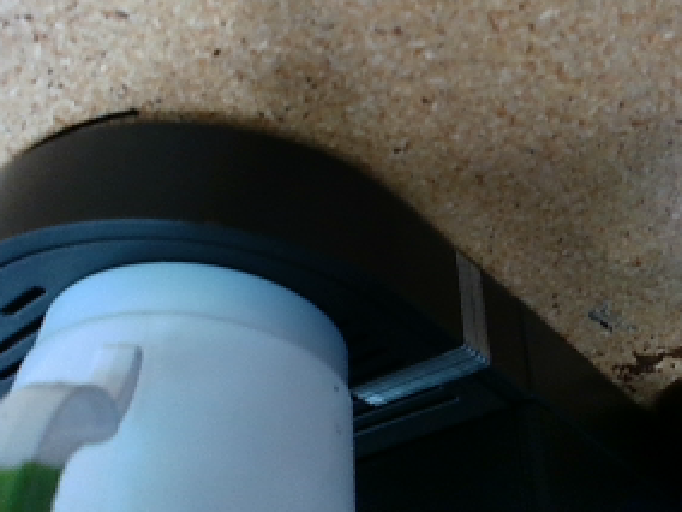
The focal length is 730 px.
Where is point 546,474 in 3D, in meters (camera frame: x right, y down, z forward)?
(0.044, 0.047, 0.161)

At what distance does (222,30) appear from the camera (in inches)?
5.19

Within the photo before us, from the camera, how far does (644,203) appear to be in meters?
0.162

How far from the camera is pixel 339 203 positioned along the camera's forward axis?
0.461ft

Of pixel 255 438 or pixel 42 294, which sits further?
pixel 42 294

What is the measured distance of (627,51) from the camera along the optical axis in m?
0.132

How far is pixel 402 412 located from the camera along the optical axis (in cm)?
17.6

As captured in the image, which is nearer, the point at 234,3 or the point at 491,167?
the point at 234,3

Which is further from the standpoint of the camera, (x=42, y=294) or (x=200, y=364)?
(x=42, y=294)

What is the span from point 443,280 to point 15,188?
0.287ft

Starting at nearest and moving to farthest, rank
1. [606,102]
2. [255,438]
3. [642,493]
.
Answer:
1. [255,438]
2. [606,102]
3. [642,493]

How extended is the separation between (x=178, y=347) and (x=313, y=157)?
0.151 feet

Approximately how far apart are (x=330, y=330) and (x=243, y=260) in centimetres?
2.4

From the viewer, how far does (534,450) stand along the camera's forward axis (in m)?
0.164

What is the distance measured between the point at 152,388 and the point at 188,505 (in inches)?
0.78

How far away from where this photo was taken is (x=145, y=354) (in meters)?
0.124

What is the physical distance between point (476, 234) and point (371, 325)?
4.0cm

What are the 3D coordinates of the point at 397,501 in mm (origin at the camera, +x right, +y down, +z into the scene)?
(14, 60, 182)

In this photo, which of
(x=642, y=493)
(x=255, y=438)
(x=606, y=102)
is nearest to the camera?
(x=255, y=438)

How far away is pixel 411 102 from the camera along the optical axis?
14.3 cm

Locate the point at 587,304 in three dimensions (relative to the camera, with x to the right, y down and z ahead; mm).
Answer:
(64, 12, 191)

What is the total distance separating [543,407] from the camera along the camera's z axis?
172mm

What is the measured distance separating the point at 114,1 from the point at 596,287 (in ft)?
0.424
